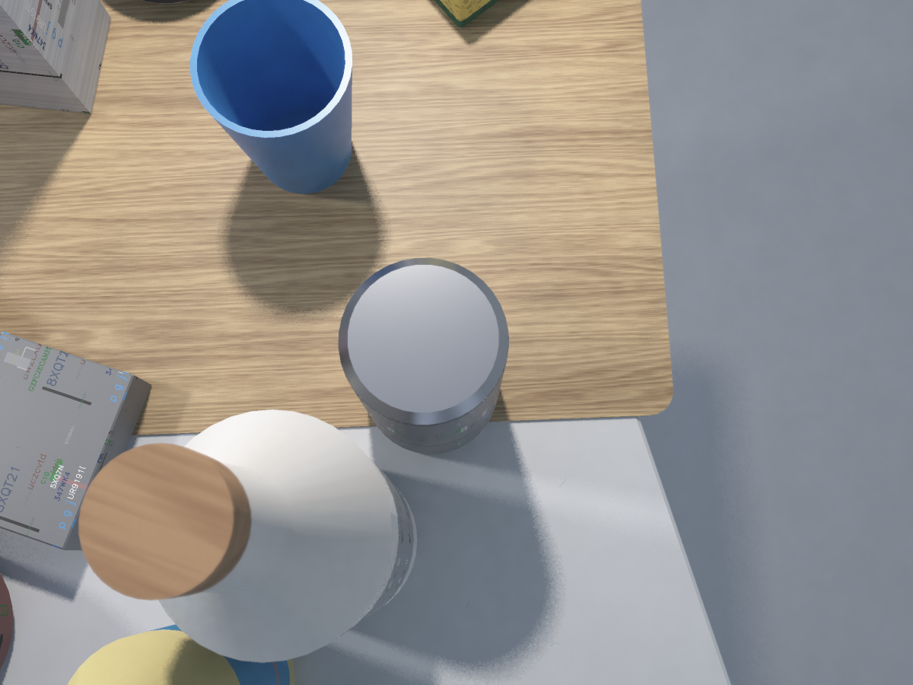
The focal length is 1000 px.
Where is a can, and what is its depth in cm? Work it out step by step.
Position in the image: (425, 352)
Edge pixels: (359, 398), (501, 306)
Size in pixels = sqrt((501 - 359)**2 + (398 - 306)**2) = 169 px
True size ~ 6.5 cm
Depth = focal length * true size / size in pixels = 1000 * 6.5 / 169 = 38.5 cm
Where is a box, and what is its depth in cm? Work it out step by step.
Position in the image: (58, 435)
Edge pixels: (17, 533), (77, 356)
Size in pixels = sqrt((77 - 17)**2 + (533 - 356)**2) = 187 px
True size ~ 8.6 cm
Depth = focal length * true size / size in pixels = 1000 * 8.6 / 187 = 46.0 cm
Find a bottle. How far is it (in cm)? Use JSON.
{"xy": [252, 533], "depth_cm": 21.5}
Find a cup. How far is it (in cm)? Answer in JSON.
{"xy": [279, 87], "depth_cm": 50.7}
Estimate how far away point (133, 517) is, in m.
0.194
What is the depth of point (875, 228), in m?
1.496
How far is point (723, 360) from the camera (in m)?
1.455
